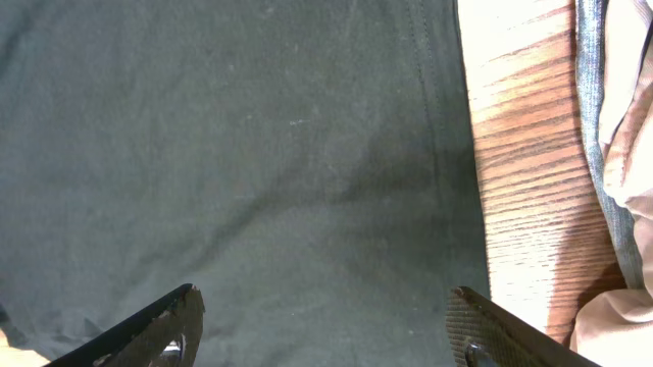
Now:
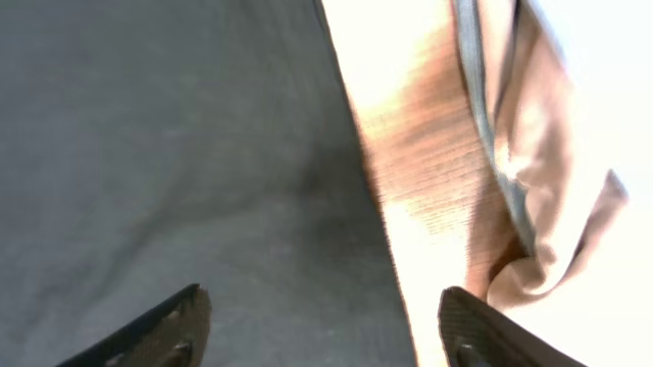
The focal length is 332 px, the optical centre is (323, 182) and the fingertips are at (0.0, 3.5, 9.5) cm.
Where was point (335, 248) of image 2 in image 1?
[431, 248]
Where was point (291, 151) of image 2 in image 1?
[404, 150]
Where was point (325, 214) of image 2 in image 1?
[427, 213]
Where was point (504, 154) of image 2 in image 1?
[616, 178]
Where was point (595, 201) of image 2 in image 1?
out of view
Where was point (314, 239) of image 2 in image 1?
[412, 236]
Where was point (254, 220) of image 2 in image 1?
[355, 212]
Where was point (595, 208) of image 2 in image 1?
out of view
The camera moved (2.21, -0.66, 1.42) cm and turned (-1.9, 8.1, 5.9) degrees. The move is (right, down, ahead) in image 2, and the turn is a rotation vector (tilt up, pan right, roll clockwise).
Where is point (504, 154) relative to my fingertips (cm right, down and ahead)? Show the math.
Same point in image 1: (616, 178)
Lens distortion: small
Corrected for the turn = (616, 178) rotated by (1.9, -8.1, -5.9) degrees = (540, 143)
Disparity in x = 540 - 504 = 36 px
Pixels from centre = 540 - 323 = 217 px
Depth = (focal length * move right - pixels from centre * move ahead) / disparity = (332 * 2.21 - 217 * 1.42) / 36 = (733.72 - 308.14) / 36 = 425.58 / 36 = 11.8 cm
Right of the camera = (x - centre x) * depth / focal length = (504 - 323) * 11.8 / 332 = 6.4 cm
Down from the camera = (y - centre y) * depth / focal length = (154 - 182) * 11.8 / 332 = -1.0 cm
Offset = (right, down, depth) - fingertips = (6.4, -1.0, 11.8) - (0.0, 3.5, 9.5) = (6.4, -4.5, 2.3) cm
Is that point where the fingertips would close? no
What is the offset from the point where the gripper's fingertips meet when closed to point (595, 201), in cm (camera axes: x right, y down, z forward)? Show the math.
Same point in image 1: out of view, so can't triangulate
Depth by eye ≈ 9.5 cm
Right of the camera = (x - centre x) * depth / focal length = (595 - 323) * 9.5 / 332 = 7.8 cm
Down from the camera = (y - centre y) * depth / focal length = (201 - 182) * 9.5 / 332 = 0.5 cm
Offset = (right, down, depth) - fingertips = (7.8, 0.5, 9.5) - (0.0, 3.5, 9.5) = (7.8, -3.0, 0.0) cm
Is that point where the fingertips would close? no
